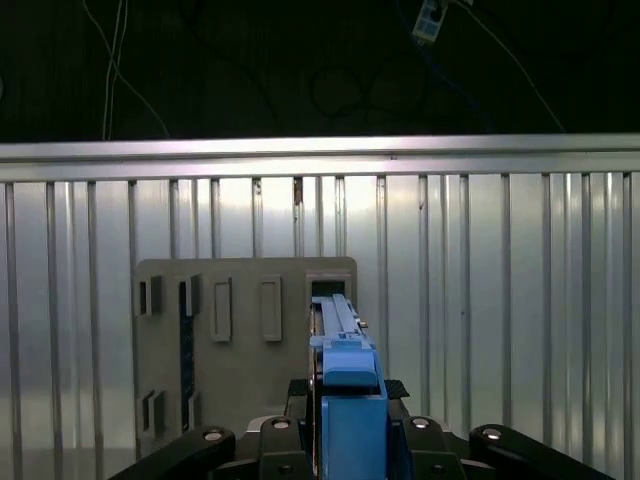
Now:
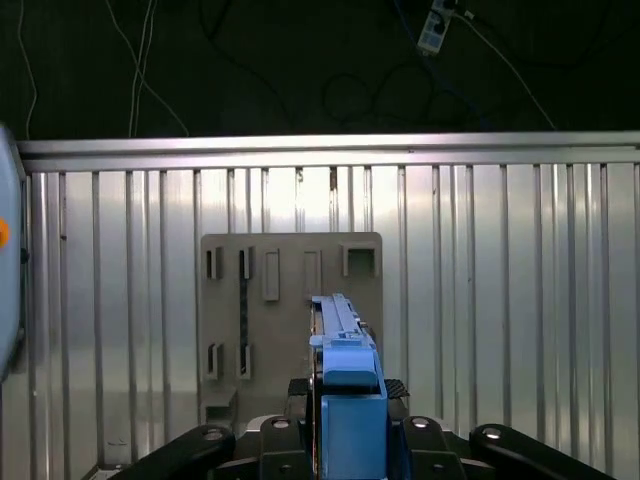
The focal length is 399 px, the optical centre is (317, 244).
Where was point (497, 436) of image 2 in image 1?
on the gripper
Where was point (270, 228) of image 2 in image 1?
[222, 252]
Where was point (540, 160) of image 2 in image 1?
[550, 168]
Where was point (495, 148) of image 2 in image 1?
[495, 154]
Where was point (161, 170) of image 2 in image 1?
[89, 181]
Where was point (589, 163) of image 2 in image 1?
[610, 171]
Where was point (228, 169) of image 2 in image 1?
[171, 180]
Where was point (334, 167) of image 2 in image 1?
[299, 177]
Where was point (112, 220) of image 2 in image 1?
[31, 242]
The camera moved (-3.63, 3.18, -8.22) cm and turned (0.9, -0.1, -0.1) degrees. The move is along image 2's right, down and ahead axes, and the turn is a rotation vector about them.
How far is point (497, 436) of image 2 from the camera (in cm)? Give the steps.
Same point in image 1: it moves with the camera, so can't triangulate
Depth by eye ≈ 10.9 cm
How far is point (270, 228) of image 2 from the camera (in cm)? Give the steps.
Same point in image 1: (222, 252)
Lens distortion: small
With the camera's turn undone = (222, 252) rotated by (-0.9, 0.1, 0.1) degrees = (223, 258)
Shift in x = 223 − 270 = -47 px
Pixels from centre = 223 − 317 = -94 px
Depth = (focal length × move right − pixels from centre × move ahead) / shift = (399 × (-3.63) − (-94) × (-8.22)) / (-47) = (-1448.37 − 772.68) / (-47) = -2221.05 / (-47) = 47.3 cm
